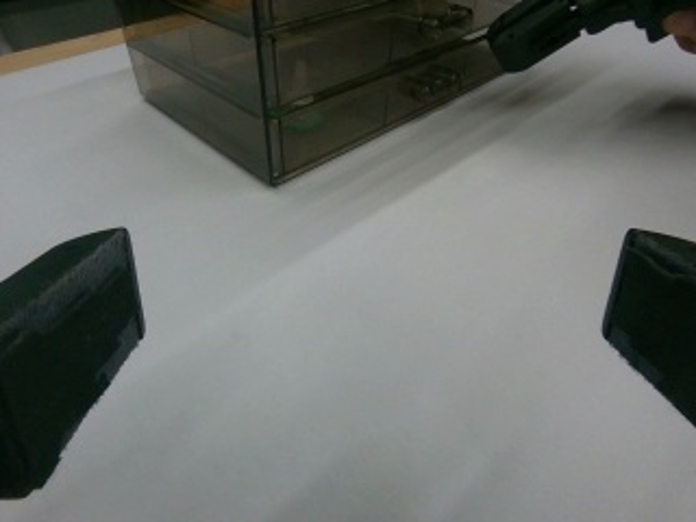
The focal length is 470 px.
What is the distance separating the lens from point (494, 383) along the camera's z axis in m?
0.15

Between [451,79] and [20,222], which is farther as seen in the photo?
[451,79]

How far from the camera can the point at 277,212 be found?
0.21 m

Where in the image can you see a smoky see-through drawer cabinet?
(314, 75)

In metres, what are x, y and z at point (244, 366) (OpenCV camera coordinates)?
(-0.033, 0.034, 0.151)

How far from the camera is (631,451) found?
0.443 feet

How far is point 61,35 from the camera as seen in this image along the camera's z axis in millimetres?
1346

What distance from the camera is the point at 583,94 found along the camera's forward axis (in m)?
0.31

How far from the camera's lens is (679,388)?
0.07 m

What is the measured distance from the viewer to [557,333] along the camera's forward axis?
0.17 m

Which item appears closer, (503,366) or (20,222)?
(503,366)

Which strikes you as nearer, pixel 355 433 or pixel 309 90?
pixel 355 433

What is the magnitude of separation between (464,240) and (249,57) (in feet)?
0.38

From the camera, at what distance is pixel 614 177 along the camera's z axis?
23.9cm

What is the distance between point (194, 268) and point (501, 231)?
0.423ft

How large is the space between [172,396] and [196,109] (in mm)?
154

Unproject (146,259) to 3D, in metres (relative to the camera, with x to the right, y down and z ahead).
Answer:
(-0.080, 0.000, 0.185)
